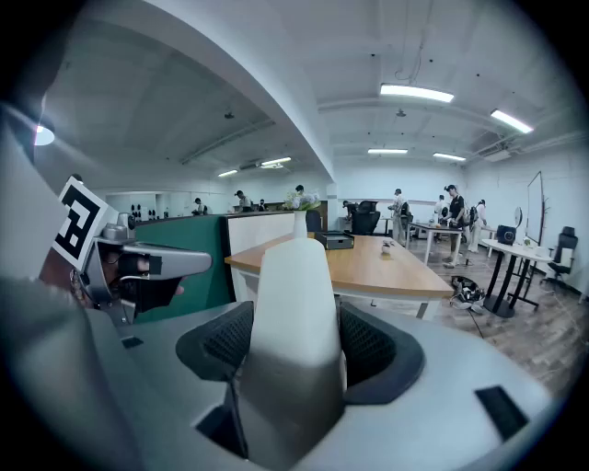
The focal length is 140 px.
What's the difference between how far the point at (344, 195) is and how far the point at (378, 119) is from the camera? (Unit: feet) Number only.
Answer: 8.5
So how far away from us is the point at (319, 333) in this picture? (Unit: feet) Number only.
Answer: 0.2
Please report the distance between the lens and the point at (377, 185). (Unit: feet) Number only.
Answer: 15.7
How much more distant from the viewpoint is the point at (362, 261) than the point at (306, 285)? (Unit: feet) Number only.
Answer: 1.8
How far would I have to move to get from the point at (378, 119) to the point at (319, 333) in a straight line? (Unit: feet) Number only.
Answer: 15.2
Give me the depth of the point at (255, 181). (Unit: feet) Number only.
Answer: 20.0
